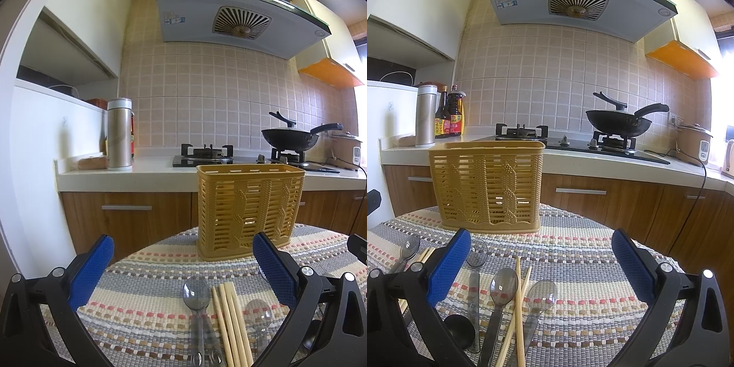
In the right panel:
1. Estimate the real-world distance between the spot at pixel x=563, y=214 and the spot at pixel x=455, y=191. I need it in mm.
210 millimetres
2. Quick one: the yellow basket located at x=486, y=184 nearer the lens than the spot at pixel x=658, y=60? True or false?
true
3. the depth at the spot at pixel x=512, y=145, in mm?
291 millimetres
